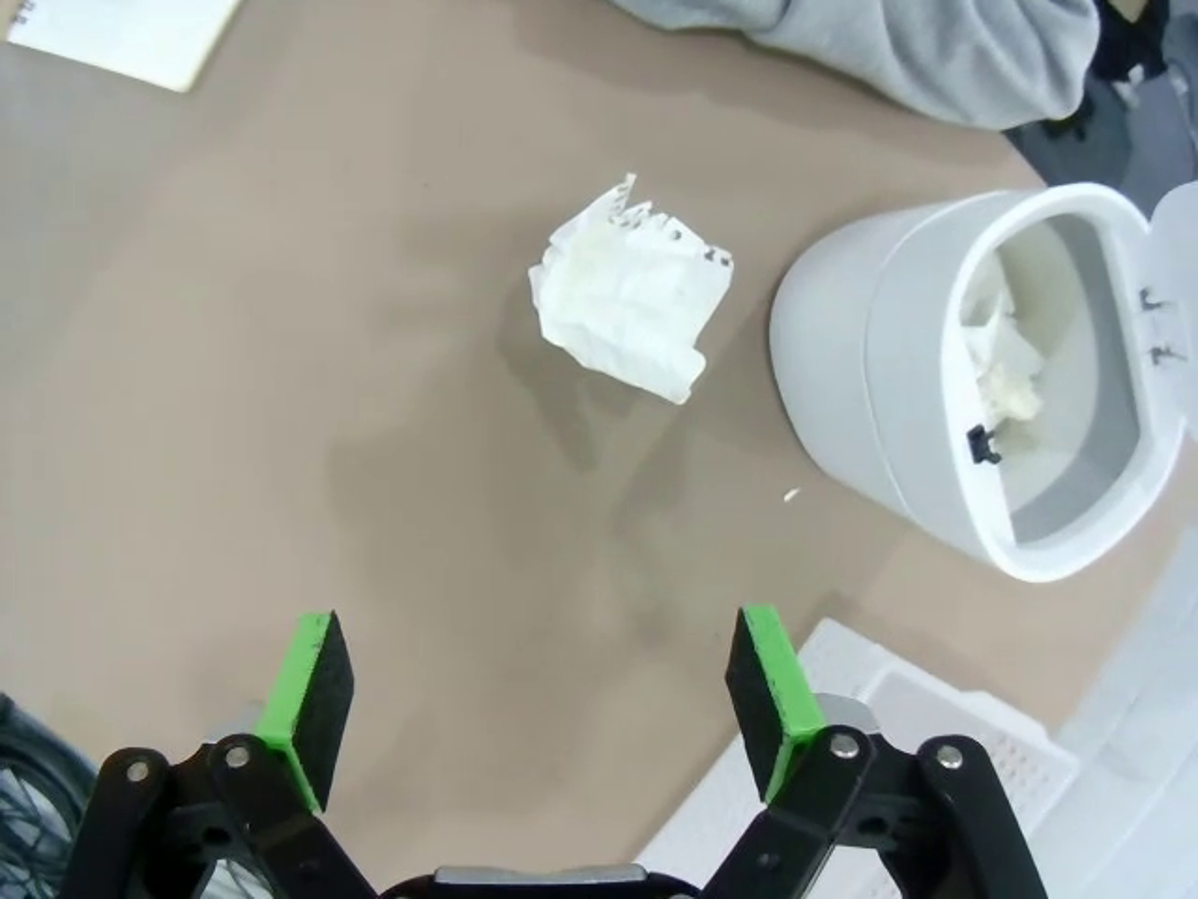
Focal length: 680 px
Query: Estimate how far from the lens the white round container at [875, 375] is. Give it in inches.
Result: 8.6 inches
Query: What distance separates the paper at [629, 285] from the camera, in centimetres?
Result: 27.3 centimetres
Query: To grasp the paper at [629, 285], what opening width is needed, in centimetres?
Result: 7.3 centimetres
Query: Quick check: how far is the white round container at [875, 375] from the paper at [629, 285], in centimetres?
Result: 10.7 centimetres
